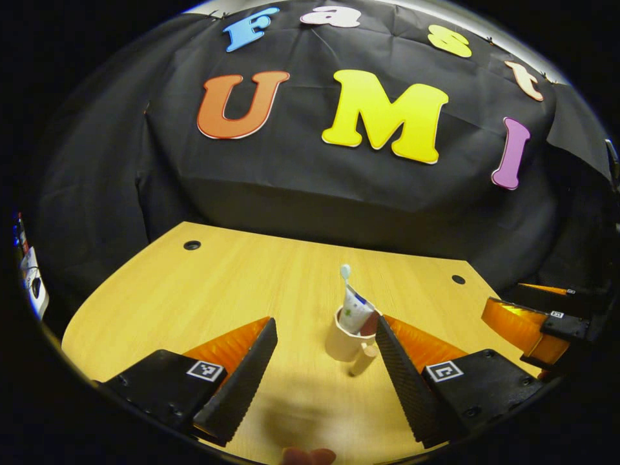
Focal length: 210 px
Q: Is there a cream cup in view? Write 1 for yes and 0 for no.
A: 1
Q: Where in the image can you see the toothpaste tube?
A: [356, 311]
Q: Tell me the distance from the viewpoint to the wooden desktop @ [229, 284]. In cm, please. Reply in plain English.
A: Estimated at 40.1 cm.
